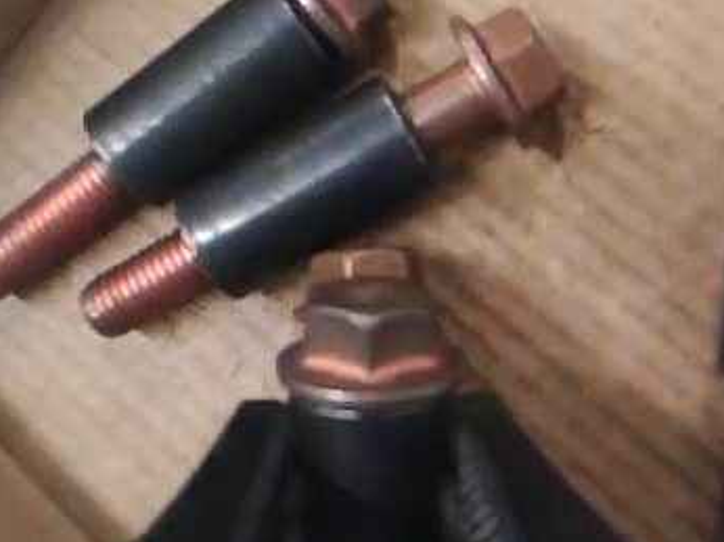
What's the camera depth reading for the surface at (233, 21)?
14.4 cm or so.

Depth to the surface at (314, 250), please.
It's 14.8 cm away.

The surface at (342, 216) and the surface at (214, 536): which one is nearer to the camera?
That's the surface at (214, 536).

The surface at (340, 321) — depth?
Approximately 10.8 cm.

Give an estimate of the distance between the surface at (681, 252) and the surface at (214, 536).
~8.6 cm

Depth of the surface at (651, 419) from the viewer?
Looks like 14.5 cm.

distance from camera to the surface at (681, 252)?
Approximately 14.6 cm.

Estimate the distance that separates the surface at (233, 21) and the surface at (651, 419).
Straight line: 8.1 cm.

